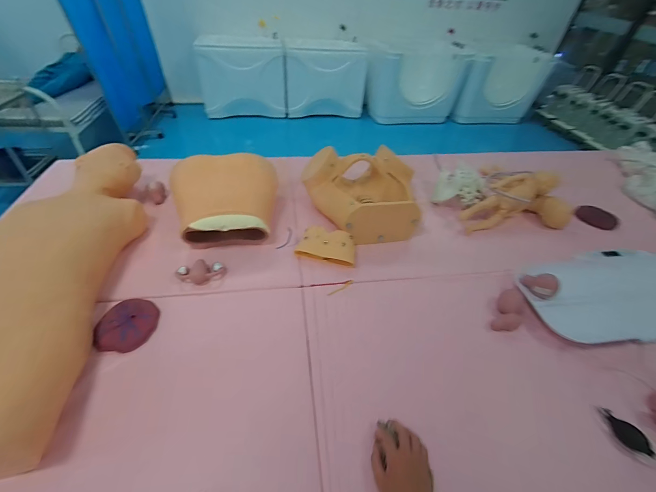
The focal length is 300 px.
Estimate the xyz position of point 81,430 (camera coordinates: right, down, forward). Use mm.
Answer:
(-490, 366, 599)

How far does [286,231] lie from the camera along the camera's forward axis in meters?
1.03

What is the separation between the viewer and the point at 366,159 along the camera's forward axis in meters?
1.08

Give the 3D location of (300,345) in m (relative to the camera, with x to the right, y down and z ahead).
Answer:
(-0.069, 0.253, 0.764)

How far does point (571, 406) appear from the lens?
73.0cm

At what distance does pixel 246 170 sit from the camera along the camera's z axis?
3.193 ft

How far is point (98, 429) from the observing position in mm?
613

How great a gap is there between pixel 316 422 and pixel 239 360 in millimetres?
250

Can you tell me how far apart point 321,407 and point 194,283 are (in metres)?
0.48

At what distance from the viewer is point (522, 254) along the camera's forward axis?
100.3 centimetres

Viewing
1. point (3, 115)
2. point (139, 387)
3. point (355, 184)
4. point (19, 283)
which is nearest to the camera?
point (19, 283)

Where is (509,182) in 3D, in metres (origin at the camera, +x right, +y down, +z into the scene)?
(0.671, -0.234, 1.120)

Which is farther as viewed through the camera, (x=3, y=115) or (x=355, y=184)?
(x=3, y=115)

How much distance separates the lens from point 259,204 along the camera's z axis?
0.98 metres

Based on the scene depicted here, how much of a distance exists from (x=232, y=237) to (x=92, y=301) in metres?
0.38

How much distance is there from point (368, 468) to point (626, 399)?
614 mm

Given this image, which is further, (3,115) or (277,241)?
(3,115)

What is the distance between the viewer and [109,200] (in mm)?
797

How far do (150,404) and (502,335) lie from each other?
35.22 inches

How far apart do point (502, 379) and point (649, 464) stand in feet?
0.98

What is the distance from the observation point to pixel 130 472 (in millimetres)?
592

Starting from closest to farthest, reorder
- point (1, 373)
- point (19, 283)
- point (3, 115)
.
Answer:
1. point (1, 373)
2. point (19, 283)
3. point (3, 115)

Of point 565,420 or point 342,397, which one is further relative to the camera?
point 565,420
